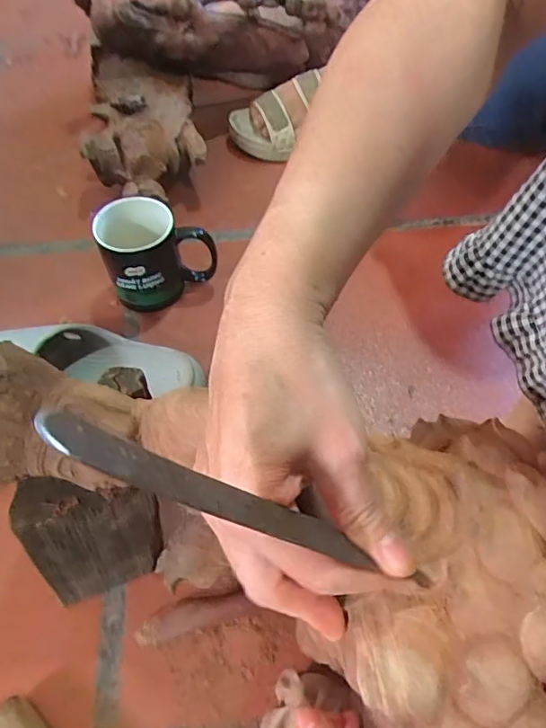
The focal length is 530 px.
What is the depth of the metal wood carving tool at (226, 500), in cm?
18.5
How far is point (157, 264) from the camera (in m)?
0.519
